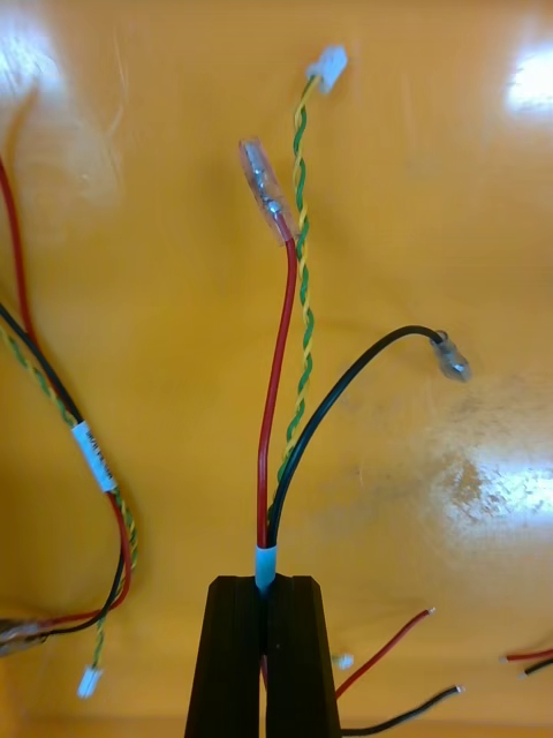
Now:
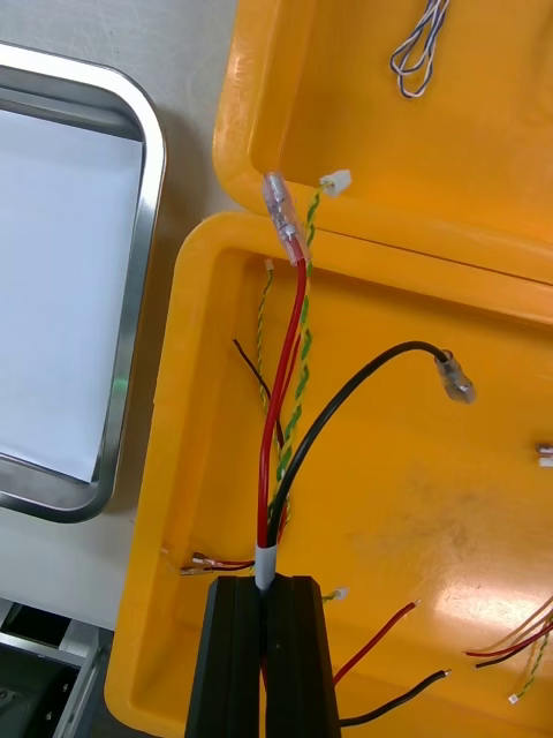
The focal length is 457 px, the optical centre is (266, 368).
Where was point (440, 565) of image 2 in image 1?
[438, 539]
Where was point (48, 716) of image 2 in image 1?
out of view
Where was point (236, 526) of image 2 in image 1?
[52, 558]
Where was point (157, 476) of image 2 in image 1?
out of view
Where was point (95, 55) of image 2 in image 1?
out of view
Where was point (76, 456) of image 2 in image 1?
out of view
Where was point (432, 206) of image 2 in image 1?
out of view
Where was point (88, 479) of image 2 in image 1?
out of view
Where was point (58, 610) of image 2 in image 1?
out of view
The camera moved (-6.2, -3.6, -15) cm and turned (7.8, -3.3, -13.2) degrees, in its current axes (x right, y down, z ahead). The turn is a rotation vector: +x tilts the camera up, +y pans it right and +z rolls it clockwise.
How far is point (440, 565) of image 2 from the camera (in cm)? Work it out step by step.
Same point in image 1: (438, 539)
Lens distortion: small
Without the rotation = (438, 539) rotated by (-7.8, 3.3, 13.2) degrees = (426, 661)
Shift in y = 661 - 565 = 96 px
Pixels from centre = 661 - 368 = 293 px
Depth = (focal length × move down - pixels from centre × move ahead) / shift = (457 × (-3.6) - 293 × (-15)) / 96 = (-1645.2 - (-4395)) / 96 = 2749.8 / 96 = 28.6 cm
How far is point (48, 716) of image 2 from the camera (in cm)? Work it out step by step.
Same point in image 1: out of view, so can't triangulate
Depth by eye ≈ 52.8 cm
